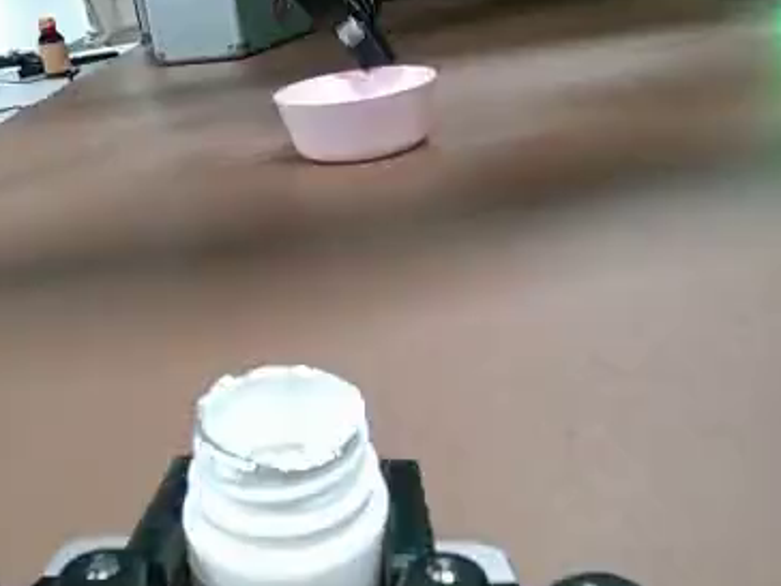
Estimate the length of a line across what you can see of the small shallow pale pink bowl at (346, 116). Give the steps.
Real size ≈ 10.5 cm
Edge pixels: (285, 126), (432, 105)
Apparent size = √((432 − 285)² + (126 − 105)²) = 148 px
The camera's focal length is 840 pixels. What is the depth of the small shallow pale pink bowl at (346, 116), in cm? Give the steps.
Depth = focal length × real size / apparent size = 840 × 10.5 / 148 = 59.6 cm
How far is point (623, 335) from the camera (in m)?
0.306
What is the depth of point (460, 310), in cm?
34.8
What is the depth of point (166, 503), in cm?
12.9
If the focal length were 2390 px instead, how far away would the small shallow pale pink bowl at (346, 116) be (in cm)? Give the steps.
Depth = focal length × real size / apparent size = 2390 × 10.5 / 148 = 169.6 cm
